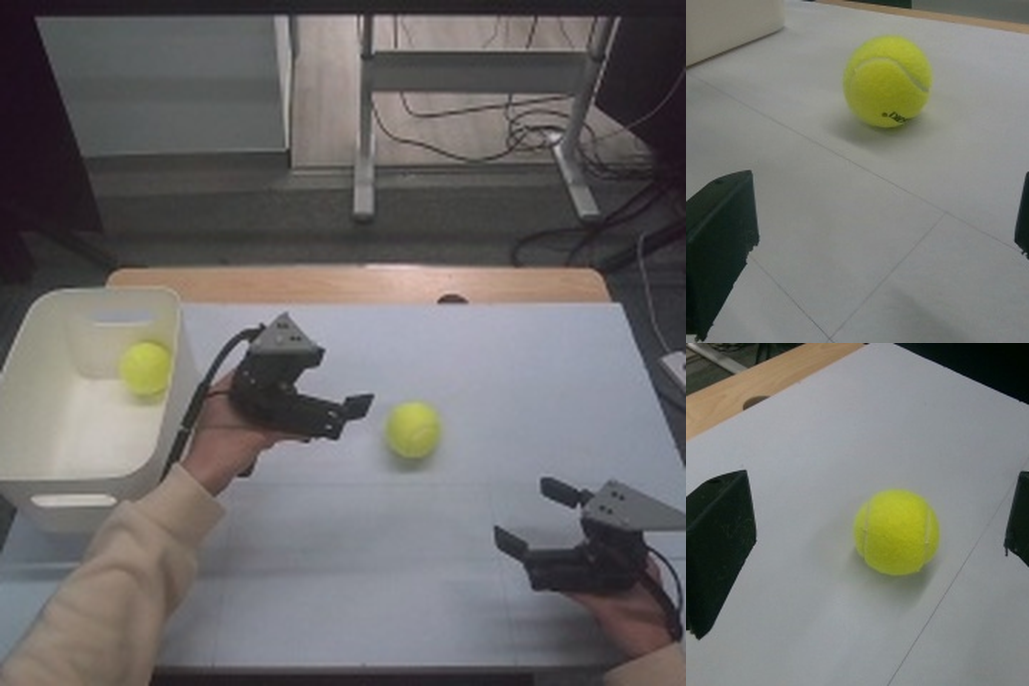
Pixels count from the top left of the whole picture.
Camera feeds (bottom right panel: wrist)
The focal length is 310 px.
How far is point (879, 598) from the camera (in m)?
0.244
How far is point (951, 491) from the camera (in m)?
0.329
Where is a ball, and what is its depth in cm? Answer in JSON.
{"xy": [896, 532], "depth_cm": 21.3}
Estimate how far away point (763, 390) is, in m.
0.431
